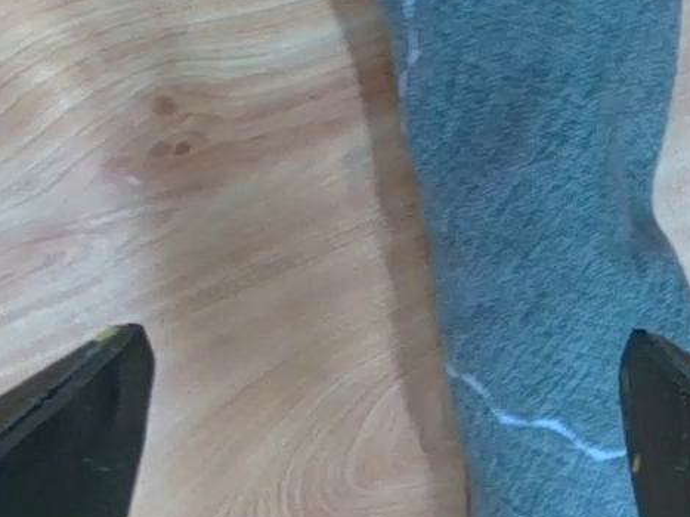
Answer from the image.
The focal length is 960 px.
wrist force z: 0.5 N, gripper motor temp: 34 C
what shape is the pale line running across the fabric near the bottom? thin and wavy
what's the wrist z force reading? 0.5 N
Depth ordering question: pixel (641, 378) in front of pixel (640, 244) relative to the camera? yep
Find the depth of pixel (43, 333). (Unit: cm) 25.0 cm
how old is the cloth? can't tell from a photo
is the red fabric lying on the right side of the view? There's fabric on the right, but it's blue, not red.
Estimate the camera's range to pixel (223, 71). (Unit: cm) 24.3 cm
How far away from the viewer does the napkin at pixel (529, 96) sit (cm)? 21.0 cm
